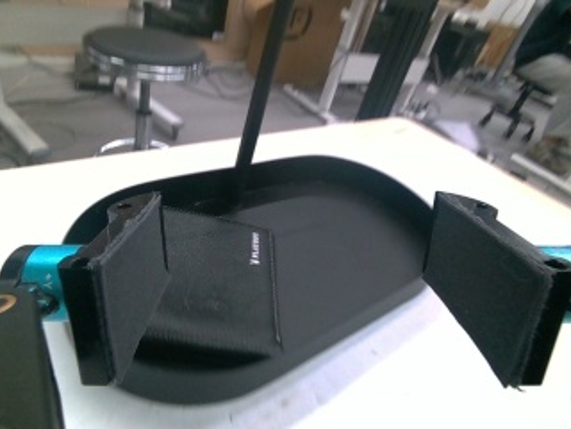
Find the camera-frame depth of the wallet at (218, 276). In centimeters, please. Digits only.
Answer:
23.7
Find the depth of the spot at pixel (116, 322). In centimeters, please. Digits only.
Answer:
7.6
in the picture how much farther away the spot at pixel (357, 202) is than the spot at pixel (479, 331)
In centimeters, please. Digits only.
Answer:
28.6
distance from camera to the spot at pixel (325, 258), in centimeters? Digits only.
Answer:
30.2
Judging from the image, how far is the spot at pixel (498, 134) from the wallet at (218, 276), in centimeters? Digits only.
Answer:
317.4
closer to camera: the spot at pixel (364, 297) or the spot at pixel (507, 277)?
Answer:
spot at pixel (507, 277)
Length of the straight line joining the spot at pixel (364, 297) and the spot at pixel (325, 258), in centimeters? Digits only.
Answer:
4.3
